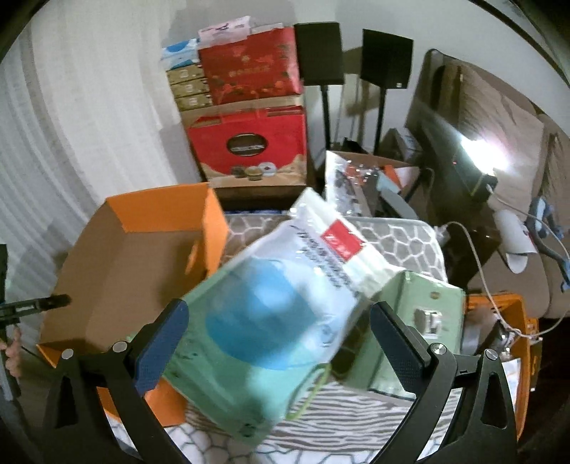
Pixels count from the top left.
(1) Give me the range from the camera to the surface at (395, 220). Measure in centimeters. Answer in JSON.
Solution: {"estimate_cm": 33.1}
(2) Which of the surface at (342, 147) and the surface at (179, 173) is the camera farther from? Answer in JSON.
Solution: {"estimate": "surface at (342, 147)"}
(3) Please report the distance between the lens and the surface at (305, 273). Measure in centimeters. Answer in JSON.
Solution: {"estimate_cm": 21.3}
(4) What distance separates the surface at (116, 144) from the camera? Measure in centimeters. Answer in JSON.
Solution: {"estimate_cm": 36.6}
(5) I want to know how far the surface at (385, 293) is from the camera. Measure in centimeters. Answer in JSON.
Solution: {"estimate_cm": 21.6}
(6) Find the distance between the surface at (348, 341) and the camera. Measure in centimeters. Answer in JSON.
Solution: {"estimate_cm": 22.5}
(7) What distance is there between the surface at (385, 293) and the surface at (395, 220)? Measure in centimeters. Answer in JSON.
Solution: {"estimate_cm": 16.6}
